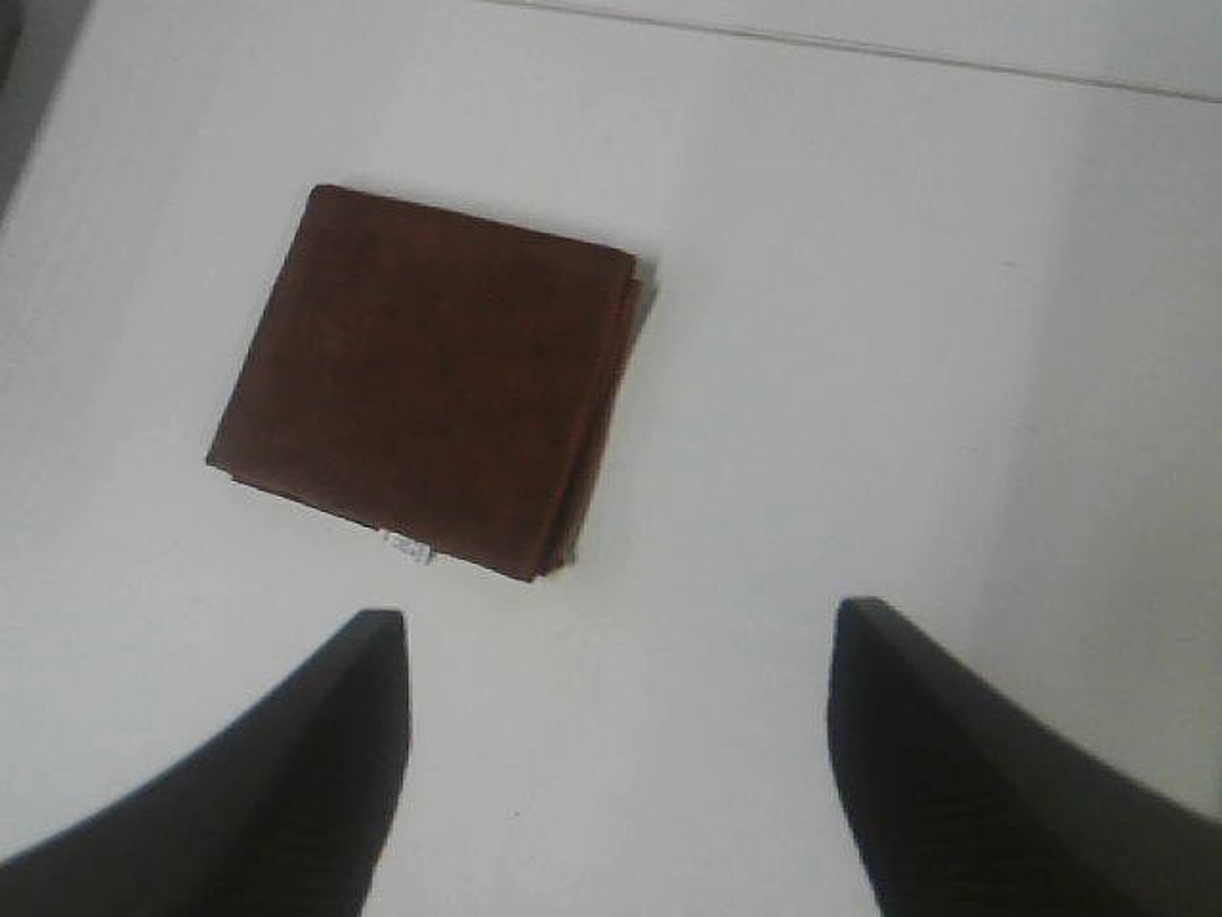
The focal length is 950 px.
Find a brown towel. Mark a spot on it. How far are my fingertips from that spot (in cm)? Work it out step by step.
Where the fingertips would meet: pixel (613, 674), depth ≈ 12.0 cm
Brown towel: pixel (422, 396), depth ≈ 42.1 cm
Forward = object depth - fingertip depth = 42.1 - 12.0 = 30.1 cm
Right of the fingertips ≈ -8.3 cm
Down from the fingertips ≈ -4.4 cm
Straight-line distance = √(forward² + right² + down²) = √(30.1² + (-8.3)² + (-4.4)²) = 31.5 cm
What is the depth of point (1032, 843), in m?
0.070
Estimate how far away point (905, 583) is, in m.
0.380
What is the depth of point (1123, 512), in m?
0.369
